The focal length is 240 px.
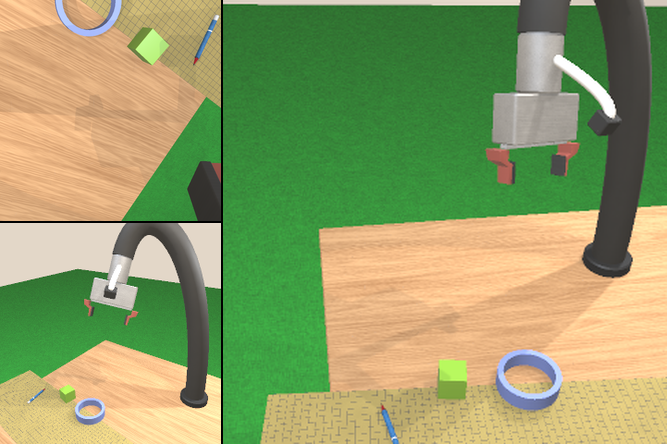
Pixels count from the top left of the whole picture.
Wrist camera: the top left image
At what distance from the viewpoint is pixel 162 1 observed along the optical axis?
0.39m

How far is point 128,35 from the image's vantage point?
38.9cm

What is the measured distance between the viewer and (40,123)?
40.4cm

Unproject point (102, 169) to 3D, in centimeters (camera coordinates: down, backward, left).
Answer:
(11.7, -47.4, 1.6)

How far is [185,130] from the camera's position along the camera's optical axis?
138.1 centimetres

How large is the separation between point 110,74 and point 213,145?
126.6cm

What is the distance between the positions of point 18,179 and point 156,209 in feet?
4.32

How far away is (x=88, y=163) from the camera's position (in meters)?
0.46

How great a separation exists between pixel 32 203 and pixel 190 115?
1.165ft

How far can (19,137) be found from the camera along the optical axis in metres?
0.40

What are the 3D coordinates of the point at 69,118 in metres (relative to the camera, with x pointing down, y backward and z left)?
(0.015, -0.415, 0.073)

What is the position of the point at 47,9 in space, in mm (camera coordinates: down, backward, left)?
(-147, -344, 92)

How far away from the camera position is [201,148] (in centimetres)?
146.3

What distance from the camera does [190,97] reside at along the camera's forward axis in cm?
46.5

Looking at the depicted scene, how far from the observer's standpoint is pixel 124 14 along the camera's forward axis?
37.6 cm

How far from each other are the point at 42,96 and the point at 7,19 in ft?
0.41
